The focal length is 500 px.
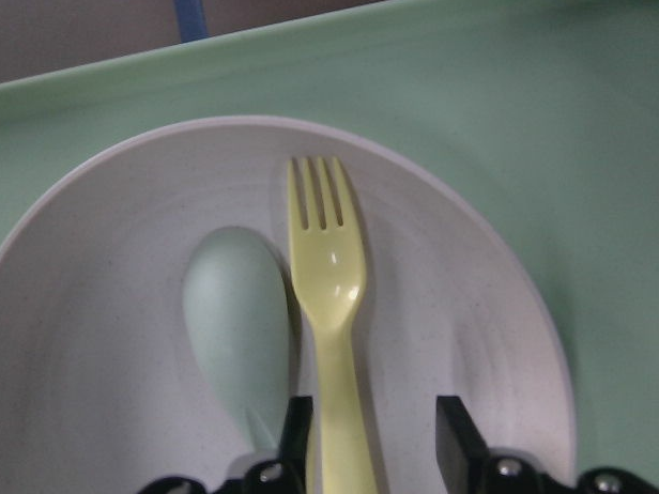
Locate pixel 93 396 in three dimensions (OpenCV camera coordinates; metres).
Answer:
(-0.086, 0.054, 0.181)

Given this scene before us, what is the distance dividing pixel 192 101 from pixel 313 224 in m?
0.06

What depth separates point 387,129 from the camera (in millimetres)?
174

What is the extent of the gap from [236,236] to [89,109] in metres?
0.07

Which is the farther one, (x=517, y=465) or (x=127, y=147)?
(x=127, y=147)

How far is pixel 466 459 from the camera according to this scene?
0.391 feet

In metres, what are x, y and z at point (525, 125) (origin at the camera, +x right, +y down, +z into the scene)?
(0.067, -0.042, 0.169)

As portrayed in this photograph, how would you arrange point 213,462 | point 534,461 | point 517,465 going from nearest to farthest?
1. point 517,465
2. point 534,461
3. point 213,462

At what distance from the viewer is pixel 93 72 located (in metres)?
0.18

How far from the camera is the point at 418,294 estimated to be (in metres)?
0.17

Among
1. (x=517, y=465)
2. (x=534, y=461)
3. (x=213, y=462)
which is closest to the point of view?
(x=517, y=465)

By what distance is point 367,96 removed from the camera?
174mm

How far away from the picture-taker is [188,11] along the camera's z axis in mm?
180

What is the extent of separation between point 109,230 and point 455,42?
136 mm

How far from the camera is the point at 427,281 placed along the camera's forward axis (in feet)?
0.56

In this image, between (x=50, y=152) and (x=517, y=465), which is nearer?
(x=517, y=465)

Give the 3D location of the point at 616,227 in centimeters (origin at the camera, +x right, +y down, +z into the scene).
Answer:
(9.8, -0.7, 16.8)

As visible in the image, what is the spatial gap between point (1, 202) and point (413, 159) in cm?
15.5

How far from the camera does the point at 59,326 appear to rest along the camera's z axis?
0.580 ft

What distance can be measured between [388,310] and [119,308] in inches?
3.79

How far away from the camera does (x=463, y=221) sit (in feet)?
0.49

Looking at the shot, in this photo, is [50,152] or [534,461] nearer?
[534,461]
